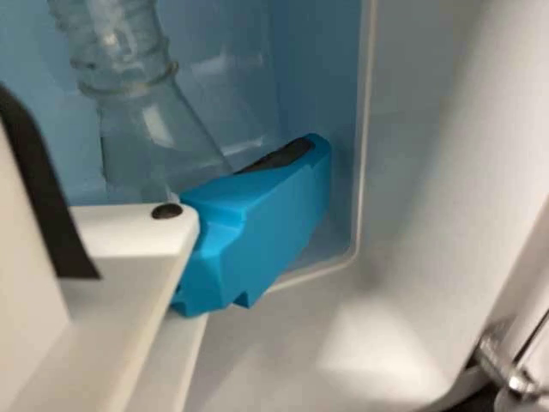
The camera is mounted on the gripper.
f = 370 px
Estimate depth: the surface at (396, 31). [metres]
That's 0.108 metres.
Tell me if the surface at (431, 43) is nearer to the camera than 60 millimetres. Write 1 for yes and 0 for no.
0
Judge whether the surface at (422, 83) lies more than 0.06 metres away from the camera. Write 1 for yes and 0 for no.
1
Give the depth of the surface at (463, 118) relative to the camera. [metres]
Depth: 0.096 metres.
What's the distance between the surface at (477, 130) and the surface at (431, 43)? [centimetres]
My estimate is 2.6 centimetres.
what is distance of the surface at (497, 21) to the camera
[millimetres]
Estimated at 81 millimetres.
